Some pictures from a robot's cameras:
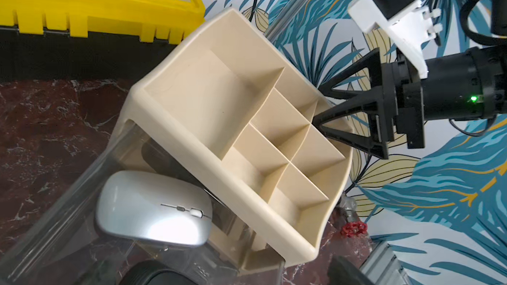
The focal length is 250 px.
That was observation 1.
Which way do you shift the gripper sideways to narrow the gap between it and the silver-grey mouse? left
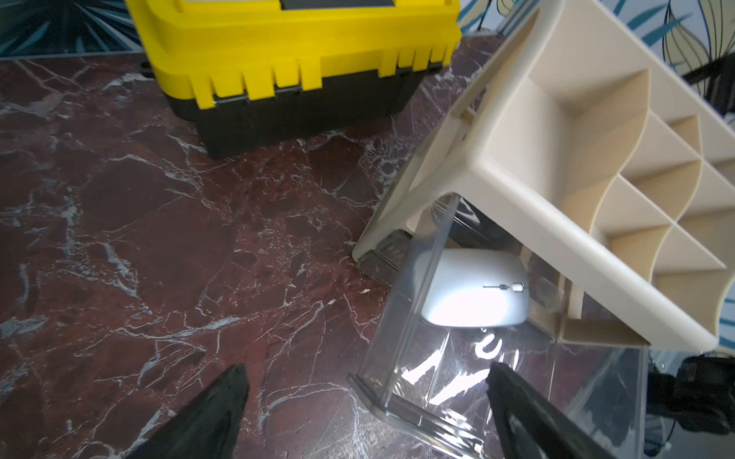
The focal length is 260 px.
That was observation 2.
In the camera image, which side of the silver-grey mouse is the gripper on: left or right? left
